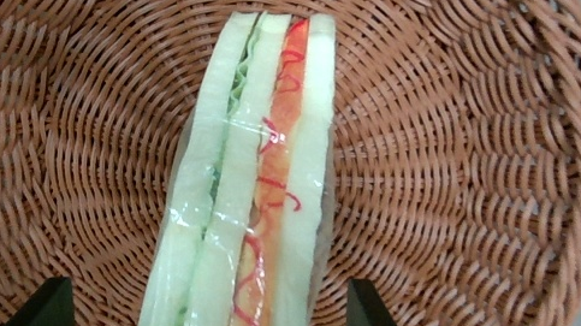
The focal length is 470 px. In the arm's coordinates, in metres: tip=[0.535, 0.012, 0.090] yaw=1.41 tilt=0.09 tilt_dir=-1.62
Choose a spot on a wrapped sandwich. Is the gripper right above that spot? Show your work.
Wrapped sandwich: pixel (239, 214)
Where the gripper would land: (214, 285)
Offset right in the picture ≈ 0.011 m
Offset up in the picture ≈ 0.031 m
Picture right, in the arm's axes = (cos(yaw), sin(yaw)) = (cos(1.41), sin(1.41)) = (0.160, 0.987)
Picture up, in the arm's axes = (-sin(yaw), cos(yaw)) = (-0.987, 0.160)
Move = offset right × picture right + offset up × picture up = 0.011 × (0.160, 0.987) + 0.031 × (-0.987, 0.160) = (-0.029, 0.016) m
Target = tip + move = (0.535, 0.012) + (-0.029, 0.016) = (0.506, 0.028) m
Distance to move = √((-0.029)² + 0.016²) = 0.033 m
Lined up (within 0.02 m)? 0.033 ≥ 0.02, so no
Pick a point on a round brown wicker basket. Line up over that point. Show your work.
Round brown wicker basket: pixel (41, 82)
Where the gripper would land: (214, 285)
Offset right in the picture ≈ -0.098 m
Offset up in the picture ≈ 0.067 m
Picture right, in the arm's axes = (cos(yaw), sin(yaw)) = (cos(1.41), sin(1.41)) = (0.160, 0.987)
Picture up, in the arm's axes = (-sin(yaw), cos(yaw)) = (-0.987, 0.160)
Move = offset right × picture right + offset up × picture up = -0.098 × (0.160, 0.987) + 0.067 × (-0.987, 0.160) = (-0.082, -0.086) m
Target = tip + move = (0.535, 0.012) + (-0.082, -0.086) = (0.453, -0.074) m
Distance to move = √((-0.082)² + (-0.086)²) = 0.119 m
Lined up before the move (within 0.02 m)? 0.119 ≥ 0.02, so no
